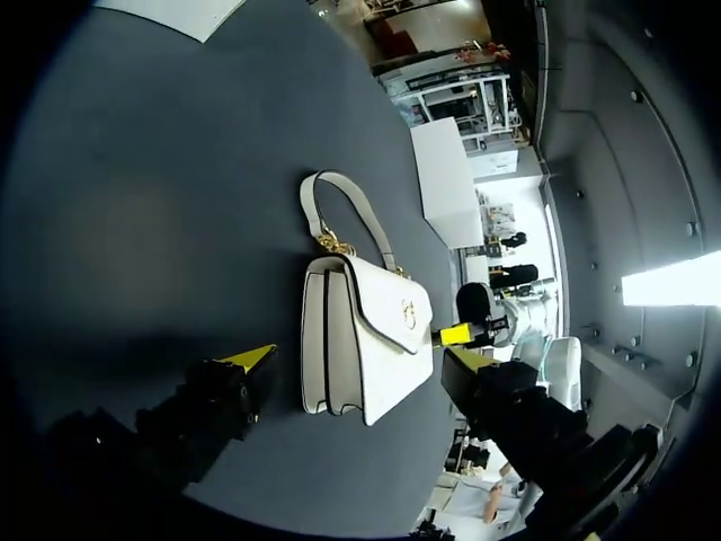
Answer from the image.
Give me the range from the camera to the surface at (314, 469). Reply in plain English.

About 0.173 m.

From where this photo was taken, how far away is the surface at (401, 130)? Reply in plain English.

It's roughly 0.569 m from the lens.

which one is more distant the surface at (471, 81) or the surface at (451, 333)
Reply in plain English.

The surface at (471, 81) is the farther one.

